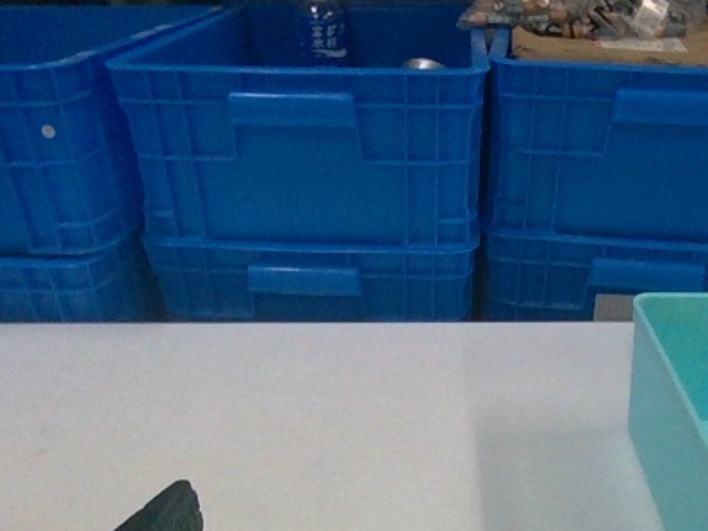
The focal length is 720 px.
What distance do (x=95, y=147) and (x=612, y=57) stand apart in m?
0.48

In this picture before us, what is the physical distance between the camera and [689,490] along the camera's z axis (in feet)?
1.13

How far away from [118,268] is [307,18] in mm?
401

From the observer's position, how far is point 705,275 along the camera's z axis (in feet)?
2.14

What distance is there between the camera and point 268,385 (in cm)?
56.3

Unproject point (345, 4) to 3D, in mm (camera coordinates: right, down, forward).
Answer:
(-8, -335, 968)

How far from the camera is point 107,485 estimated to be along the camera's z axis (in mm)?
472

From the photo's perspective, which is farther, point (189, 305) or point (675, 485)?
point (189, 305)

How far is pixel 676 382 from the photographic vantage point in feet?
1.18

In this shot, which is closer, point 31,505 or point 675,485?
point 675,485

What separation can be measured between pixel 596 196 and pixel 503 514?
0.34 meters

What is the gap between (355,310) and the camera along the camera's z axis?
693 mm

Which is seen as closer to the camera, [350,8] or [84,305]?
[84,305]

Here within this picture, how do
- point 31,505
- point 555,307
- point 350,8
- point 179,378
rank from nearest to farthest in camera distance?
1. point 31,505
2. point 179,378
3. point 555,307
4. point 350,8

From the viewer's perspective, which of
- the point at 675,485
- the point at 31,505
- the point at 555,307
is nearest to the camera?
the point at 675,485

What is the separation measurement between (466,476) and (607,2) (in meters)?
0.58

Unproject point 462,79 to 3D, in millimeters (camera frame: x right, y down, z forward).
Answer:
(89, -150, 592)

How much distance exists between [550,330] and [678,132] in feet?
0.67

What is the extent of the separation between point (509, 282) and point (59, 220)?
40.6 centimetres

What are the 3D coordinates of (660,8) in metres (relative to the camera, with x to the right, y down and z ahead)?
(0.333, -0.281, 0.773)

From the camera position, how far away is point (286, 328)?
25.16 inches

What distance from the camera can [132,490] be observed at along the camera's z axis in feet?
1.52

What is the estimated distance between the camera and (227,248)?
0.68 m
